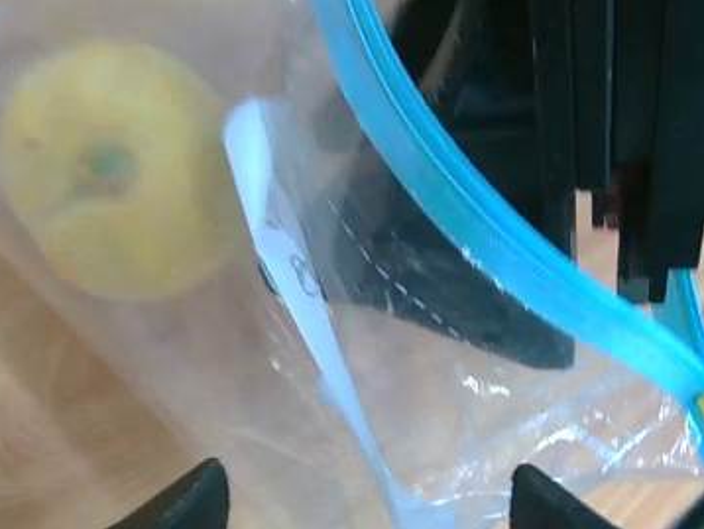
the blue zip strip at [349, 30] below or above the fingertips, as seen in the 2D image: above
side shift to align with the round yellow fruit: 7 centimeters left
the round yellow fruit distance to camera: 22 centimeters
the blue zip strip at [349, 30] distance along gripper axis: 4 centimeters
